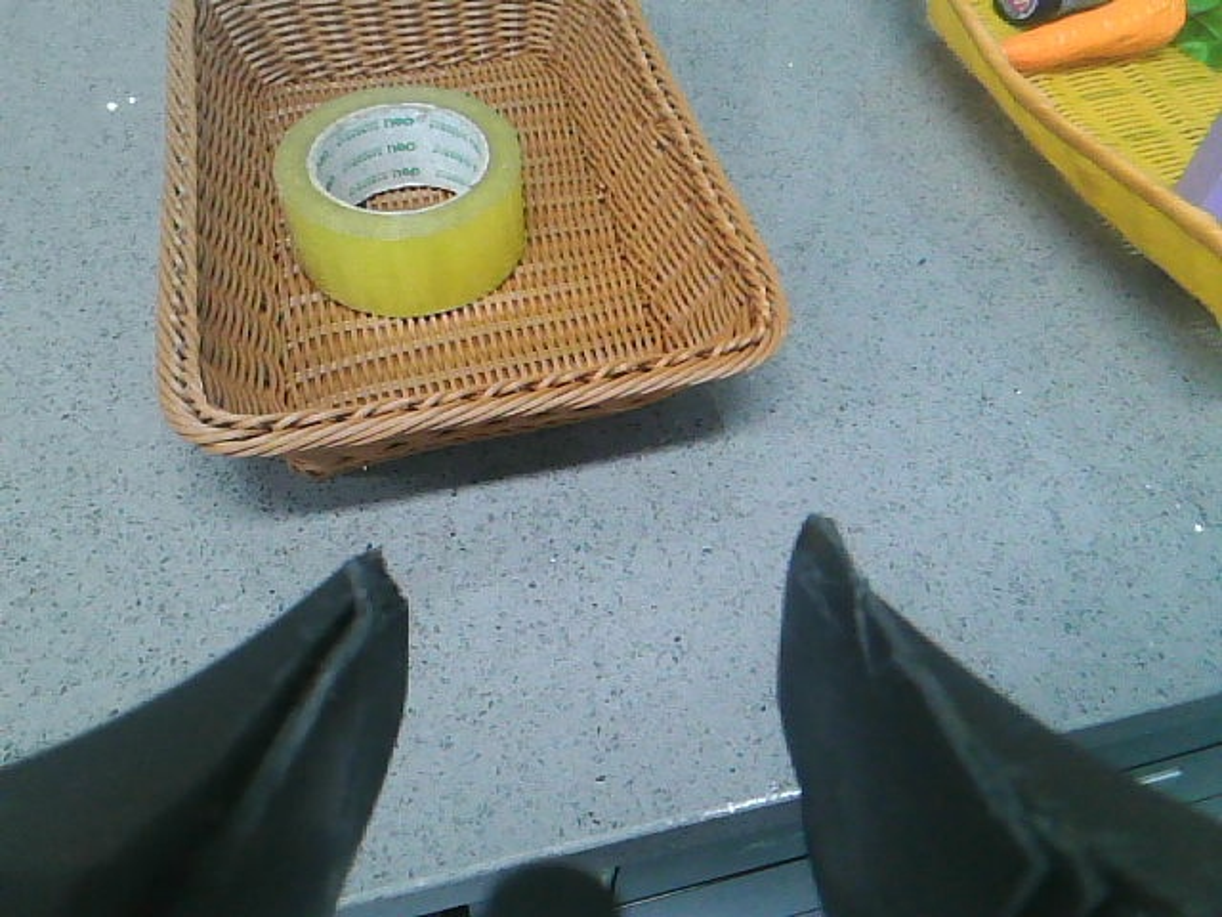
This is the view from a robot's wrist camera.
Confirm or deny: the tape is wider than 16 centimetres. Answer yes or no.
No.
For this image, determine the depth of the carrot. Answer in centimeters. Leave out the unit.
58.6
The tape or the yellow basket near (1121, 128), which one's closer?
tape
